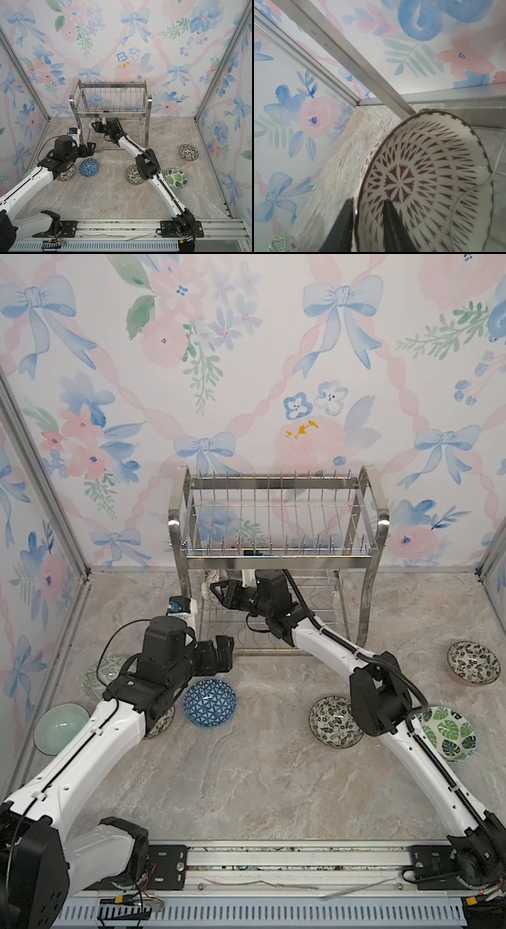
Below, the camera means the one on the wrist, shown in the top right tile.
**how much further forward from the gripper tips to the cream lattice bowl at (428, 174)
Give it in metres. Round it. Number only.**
0.04

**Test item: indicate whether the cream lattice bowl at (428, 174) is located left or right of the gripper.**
right

